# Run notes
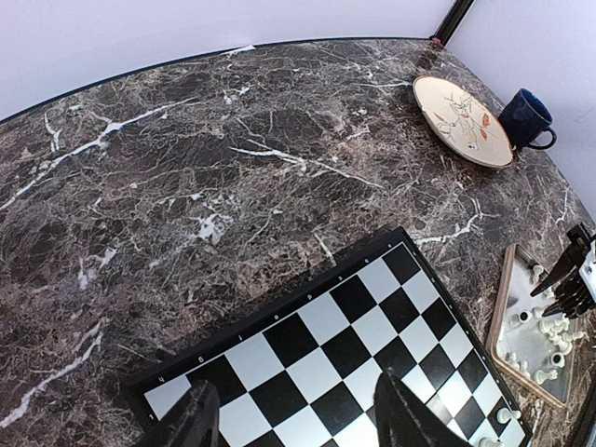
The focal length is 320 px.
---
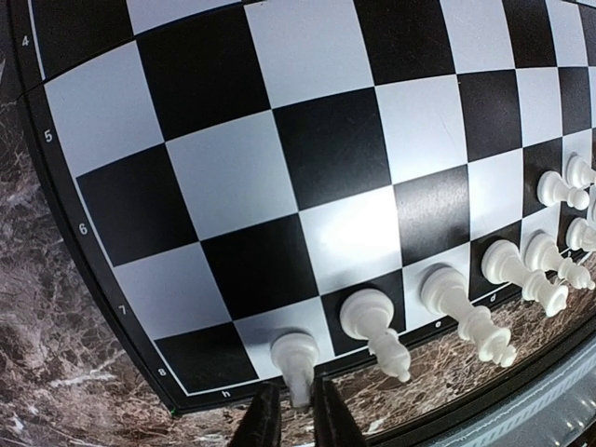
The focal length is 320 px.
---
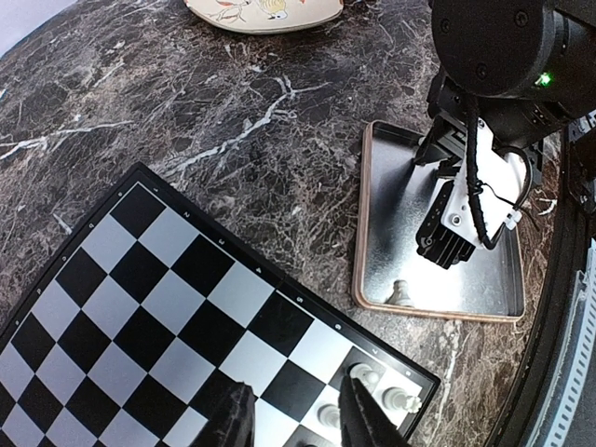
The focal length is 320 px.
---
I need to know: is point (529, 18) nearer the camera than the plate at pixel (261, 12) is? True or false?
true
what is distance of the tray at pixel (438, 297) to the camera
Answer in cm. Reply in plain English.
The depth at the tray at pixel (438, 297) is 23.7 centimetres.
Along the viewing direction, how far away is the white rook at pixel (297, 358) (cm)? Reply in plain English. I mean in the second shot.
Measured from the camera, the white rook at pixel (297, 358) is 10.2 centimetres away.
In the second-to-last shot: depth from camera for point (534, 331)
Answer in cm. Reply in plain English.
Point (534, 331) is at a depth of 17.2 centimetres.
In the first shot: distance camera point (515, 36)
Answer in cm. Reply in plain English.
Looking through the camera, point (515, 36) is about 53.7 centimetres away.
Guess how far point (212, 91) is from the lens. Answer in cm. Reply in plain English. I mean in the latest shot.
Looking through the camera, point (212, 91) is about 27.7 centimetres away.
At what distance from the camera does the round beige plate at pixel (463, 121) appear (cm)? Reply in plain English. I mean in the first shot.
The range from the camera to the round beige plate at pixel (463, 121) is 45.2 centimetres.
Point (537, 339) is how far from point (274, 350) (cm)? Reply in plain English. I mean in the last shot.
A string stretched from point (274, 350) to point (537, 339) would measure 26.5 centimetres.
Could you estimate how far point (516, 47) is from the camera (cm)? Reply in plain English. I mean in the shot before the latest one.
The camera is separated from point (516, 47) by 8.8 centimetres.
